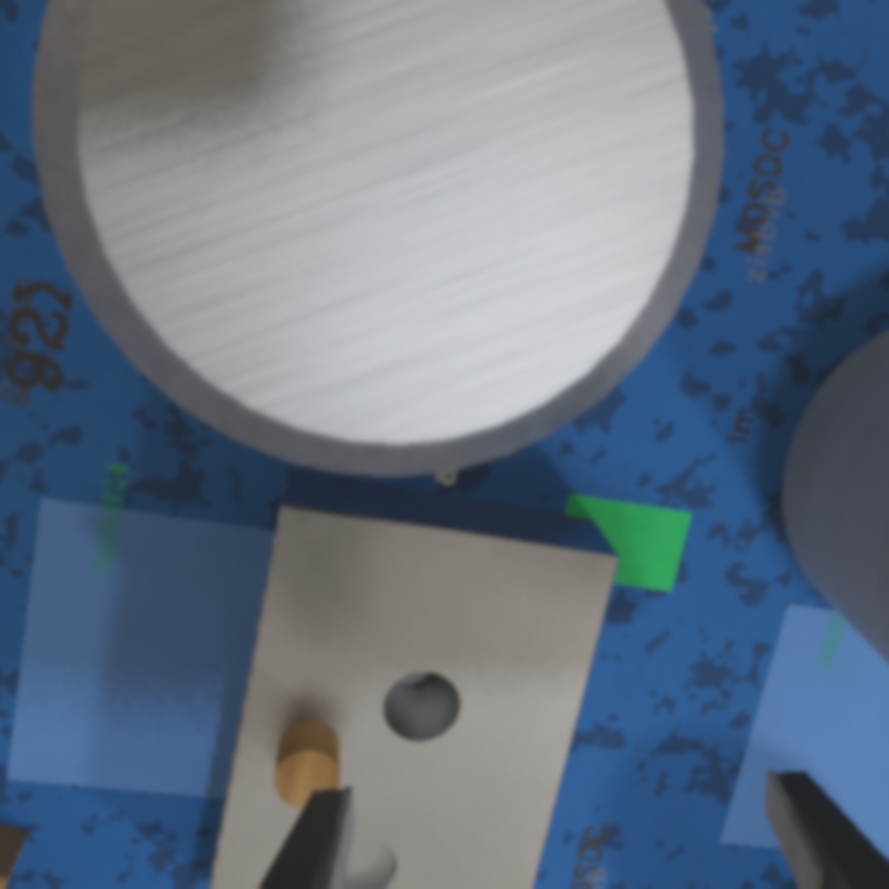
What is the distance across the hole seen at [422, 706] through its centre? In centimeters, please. 1.6 cm
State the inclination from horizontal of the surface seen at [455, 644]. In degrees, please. 0°
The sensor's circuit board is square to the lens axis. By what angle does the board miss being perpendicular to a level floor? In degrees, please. 73°
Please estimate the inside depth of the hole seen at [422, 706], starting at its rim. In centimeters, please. 2.2 cm
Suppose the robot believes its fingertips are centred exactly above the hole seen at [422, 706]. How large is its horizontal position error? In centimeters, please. 2.1 cm
